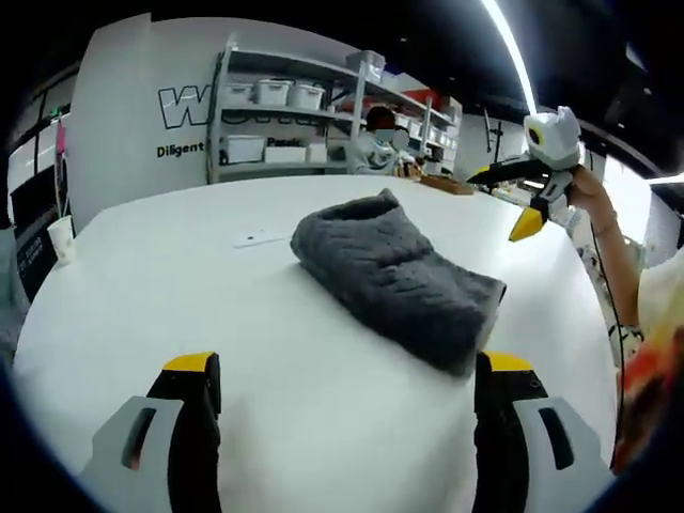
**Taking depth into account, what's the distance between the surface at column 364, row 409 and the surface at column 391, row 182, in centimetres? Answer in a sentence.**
The distance from the surface at column 364, row 409 to the surface at column 391, row 182 is 114.7 centimetres.

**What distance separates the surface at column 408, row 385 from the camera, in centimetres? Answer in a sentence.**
The surface at column 408, row 385 lies at roughly 14.9 centimetres from the camera.

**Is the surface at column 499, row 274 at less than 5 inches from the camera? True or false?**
false

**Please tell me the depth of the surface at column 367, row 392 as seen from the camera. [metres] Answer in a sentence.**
The surface at column 367, row 392 lies at roughly 0.142 metres from the camera.

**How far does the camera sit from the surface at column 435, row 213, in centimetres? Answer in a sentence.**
The surface at column 435, row 213 has a depth from the camera of 64.1 centimetres.

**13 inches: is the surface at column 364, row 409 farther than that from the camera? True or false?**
false

